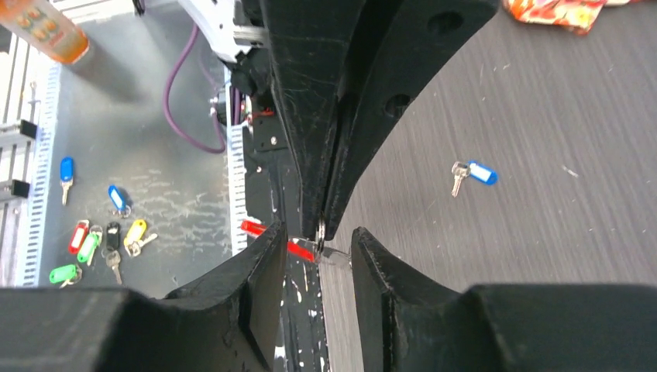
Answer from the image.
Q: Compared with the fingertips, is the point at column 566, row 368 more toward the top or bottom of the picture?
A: bottom
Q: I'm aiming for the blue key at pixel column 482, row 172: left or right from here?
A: right
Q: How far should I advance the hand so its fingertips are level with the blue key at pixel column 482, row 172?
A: approximately 24.5 centimeters
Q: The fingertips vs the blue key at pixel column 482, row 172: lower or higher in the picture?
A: lower
